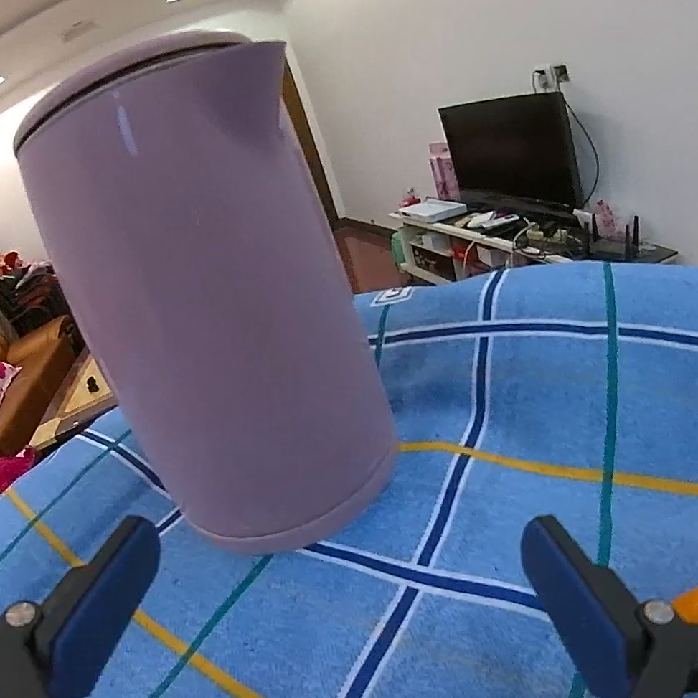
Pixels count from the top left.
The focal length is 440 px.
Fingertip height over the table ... 0.066 metres.
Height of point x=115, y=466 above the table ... 0.024 metres.
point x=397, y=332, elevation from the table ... 0.032 metres.
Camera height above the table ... 0.162 metres.
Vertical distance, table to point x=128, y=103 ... 0.202 metres.
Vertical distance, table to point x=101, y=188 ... 0.178 metres.
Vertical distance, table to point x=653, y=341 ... 0.038 metres.
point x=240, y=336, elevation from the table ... 0.106 metres.
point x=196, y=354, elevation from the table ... 0.106 metres.
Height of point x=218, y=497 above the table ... 0.036 metres.
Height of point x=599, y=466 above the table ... 0.000 metres.
